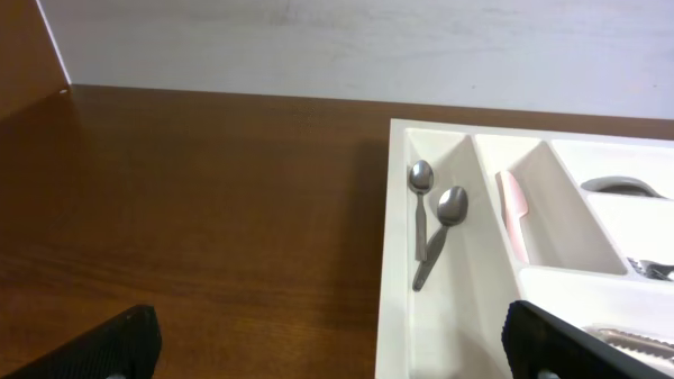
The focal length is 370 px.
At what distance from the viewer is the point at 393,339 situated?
0.21m

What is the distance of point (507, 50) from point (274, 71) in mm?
369

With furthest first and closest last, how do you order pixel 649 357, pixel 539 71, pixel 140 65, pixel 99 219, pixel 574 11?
1. pixel 140 65
2. pixel 539 71
3. pixel 574 11
4. pixel 99 219
5. pixel 649 357

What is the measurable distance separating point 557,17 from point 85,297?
659 millimetres

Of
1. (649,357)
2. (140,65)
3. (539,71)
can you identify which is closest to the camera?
(649,357)

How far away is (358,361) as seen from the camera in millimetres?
251

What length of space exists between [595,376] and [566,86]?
2.064 feet

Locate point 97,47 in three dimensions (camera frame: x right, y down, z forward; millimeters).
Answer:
(-417, -246, 628)

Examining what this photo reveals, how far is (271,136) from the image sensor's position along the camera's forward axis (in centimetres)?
51.2

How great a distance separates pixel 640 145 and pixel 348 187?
12.70 inches

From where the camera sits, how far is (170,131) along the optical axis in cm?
52.1

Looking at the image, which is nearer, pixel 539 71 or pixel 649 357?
pixel 649 357

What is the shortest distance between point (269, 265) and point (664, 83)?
2.122 ft

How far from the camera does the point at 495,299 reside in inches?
10.41

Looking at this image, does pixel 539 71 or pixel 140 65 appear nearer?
pixel 539 71

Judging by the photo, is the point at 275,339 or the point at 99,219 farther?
the point at 99,219

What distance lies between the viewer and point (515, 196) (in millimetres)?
389

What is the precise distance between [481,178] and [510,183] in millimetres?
76

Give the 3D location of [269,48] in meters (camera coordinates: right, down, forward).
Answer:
(-0.111, -0.229, 0.596)

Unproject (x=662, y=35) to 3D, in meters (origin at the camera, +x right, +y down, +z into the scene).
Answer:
(0.463, -0.219, 0.519)

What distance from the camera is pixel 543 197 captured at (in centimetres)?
37.9

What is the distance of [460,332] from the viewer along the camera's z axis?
0.27 metres

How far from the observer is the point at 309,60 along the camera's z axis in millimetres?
599
